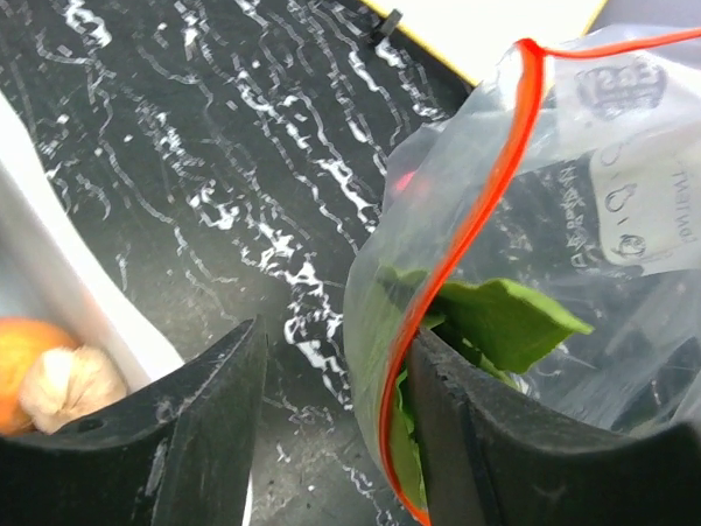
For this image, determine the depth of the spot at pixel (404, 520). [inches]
about 16.2 inches
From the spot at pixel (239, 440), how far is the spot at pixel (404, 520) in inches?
about 13.7 inches
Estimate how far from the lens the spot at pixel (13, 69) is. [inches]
about 15.1 inches
